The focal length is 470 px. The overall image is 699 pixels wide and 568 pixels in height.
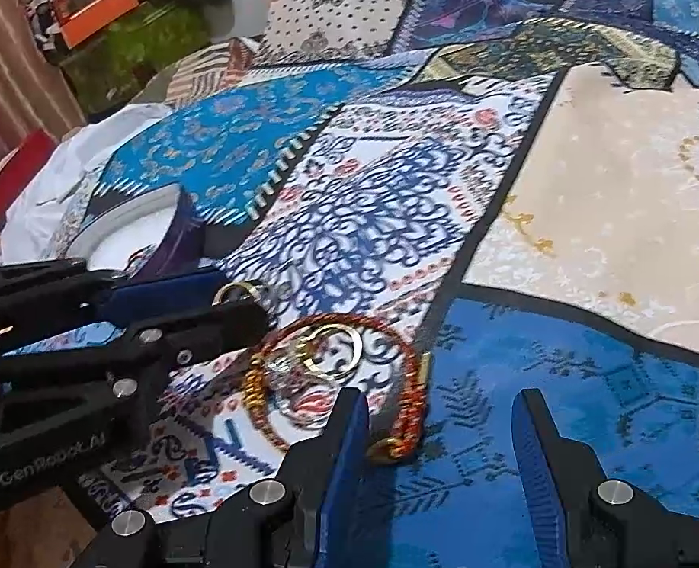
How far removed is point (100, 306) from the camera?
0.161 metres

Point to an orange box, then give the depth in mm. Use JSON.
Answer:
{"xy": [97, 5], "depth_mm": 1206}

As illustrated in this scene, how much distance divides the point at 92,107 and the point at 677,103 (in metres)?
1.943

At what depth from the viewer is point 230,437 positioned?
14.7cm

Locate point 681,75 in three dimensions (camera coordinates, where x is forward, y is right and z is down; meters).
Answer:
(0.286, 0.262, -0.176)

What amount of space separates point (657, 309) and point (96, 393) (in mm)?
180

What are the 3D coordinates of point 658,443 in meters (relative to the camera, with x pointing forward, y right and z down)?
(0.103, 0.082, 0.044)

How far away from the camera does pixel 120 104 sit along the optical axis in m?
1.541

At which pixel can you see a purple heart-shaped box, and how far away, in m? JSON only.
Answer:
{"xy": [174, 234], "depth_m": 0.269}

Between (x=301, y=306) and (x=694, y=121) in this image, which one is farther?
(x=694, y=121)

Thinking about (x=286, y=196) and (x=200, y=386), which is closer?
(x=200, y=386)

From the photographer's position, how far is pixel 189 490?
0.427 ft

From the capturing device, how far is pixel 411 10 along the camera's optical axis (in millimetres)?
560

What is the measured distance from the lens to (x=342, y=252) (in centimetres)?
19.0

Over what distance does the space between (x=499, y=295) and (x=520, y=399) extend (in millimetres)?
56

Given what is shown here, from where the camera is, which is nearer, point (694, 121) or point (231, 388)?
point (231, 388)

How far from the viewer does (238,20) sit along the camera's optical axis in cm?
162.8

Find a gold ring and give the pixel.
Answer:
(243, 287)

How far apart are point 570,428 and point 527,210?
0.098 m

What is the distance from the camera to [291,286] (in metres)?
0.190
